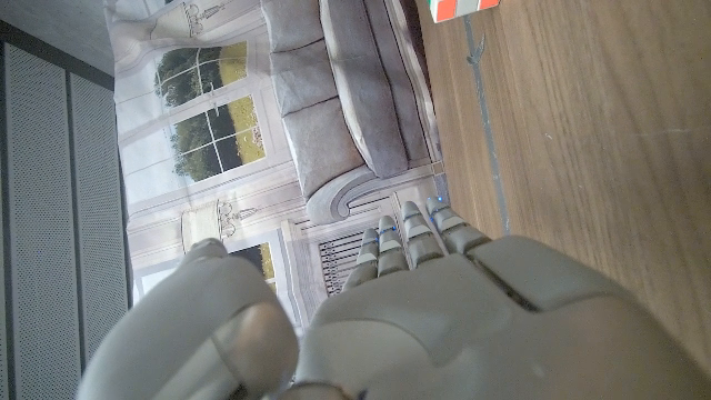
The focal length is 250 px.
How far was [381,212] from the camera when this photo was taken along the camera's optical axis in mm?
577

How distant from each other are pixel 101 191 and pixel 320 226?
124.8 centimetres

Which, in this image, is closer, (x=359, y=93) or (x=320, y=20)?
(x=359, y=93)

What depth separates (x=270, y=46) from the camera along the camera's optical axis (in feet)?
2.238

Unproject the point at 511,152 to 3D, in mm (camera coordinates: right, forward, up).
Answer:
(158, 242, 49)

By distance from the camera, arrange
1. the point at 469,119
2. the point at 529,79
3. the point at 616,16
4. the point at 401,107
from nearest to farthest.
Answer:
the point at 616,16, the point at 529,79, the point at 469,119, the point at 401,107

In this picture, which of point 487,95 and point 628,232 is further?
point 487,95

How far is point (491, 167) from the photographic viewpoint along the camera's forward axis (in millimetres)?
296

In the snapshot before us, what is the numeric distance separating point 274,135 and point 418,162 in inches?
14.07

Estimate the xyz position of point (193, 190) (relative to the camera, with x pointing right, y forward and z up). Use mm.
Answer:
(-421, 665, 40)

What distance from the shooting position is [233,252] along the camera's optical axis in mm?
628

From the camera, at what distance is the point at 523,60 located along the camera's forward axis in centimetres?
20.1

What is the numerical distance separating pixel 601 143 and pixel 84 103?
1823 mm

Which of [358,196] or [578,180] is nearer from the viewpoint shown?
[578,180]

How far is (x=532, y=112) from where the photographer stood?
0.198 meters

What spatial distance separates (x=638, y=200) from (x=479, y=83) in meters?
0.219

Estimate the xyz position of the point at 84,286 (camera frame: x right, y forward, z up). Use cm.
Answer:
(-111.4, 103.9, -30.5)

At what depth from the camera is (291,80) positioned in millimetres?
615

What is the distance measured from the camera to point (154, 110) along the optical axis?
0.686 meters

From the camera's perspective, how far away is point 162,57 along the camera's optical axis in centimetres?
69.4

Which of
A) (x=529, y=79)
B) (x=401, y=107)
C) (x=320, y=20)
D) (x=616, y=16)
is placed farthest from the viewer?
(x=320, y=20)

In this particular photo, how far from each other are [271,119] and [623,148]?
62.4cm

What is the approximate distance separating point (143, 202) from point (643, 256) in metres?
0.904
